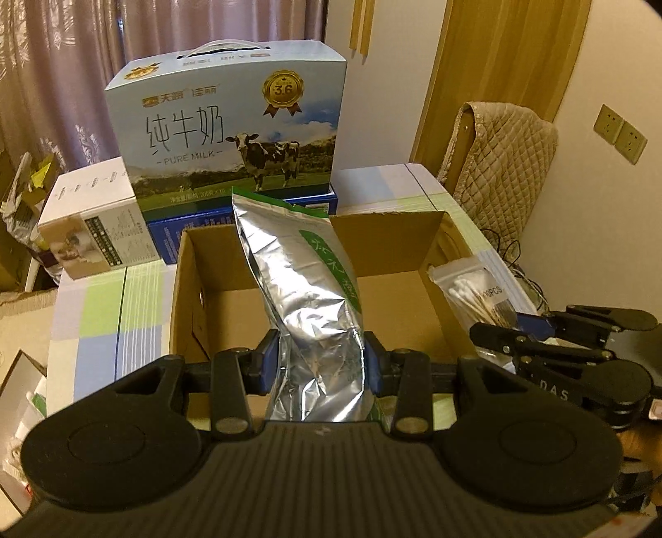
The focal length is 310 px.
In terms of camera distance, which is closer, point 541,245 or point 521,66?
point 521,66

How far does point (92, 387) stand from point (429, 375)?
433 mm

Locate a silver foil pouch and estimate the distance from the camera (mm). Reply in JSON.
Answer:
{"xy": [306, 298], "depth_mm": 133}

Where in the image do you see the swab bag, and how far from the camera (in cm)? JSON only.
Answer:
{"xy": [476, 296], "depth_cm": 21.1}

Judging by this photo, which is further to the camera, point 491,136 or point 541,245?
point 541,245

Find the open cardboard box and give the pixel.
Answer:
[199,290]

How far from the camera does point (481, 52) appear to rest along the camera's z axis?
0.491m

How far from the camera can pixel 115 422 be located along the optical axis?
2.01 inches

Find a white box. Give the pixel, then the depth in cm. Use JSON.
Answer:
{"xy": [91, 224], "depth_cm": 34.8}

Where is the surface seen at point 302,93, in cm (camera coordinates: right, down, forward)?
(-2.3, -19.3, 31.5)

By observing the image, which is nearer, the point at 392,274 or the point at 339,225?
the point at 339,225

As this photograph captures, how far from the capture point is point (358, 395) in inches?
4.73

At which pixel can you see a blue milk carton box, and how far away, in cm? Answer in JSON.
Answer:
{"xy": [226, 120], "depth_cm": 31.2}

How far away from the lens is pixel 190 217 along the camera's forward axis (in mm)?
395

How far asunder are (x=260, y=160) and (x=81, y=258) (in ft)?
1.074

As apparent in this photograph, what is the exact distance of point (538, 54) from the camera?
0.498 meters

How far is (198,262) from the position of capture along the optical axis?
1.199ft

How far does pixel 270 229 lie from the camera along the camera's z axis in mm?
144

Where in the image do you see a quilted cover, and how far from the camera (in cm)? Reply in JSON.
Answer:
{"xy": [497, 166], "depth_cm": 67.3}

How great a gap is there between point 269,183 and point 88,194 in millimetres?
278

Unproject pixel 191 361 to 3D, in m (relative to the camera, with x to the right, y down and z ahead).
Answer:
(-0.131, 0.097, 0.277)

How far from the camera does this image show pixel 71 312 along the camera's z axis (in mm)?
369

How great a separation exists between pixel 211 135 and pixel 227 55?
97mm
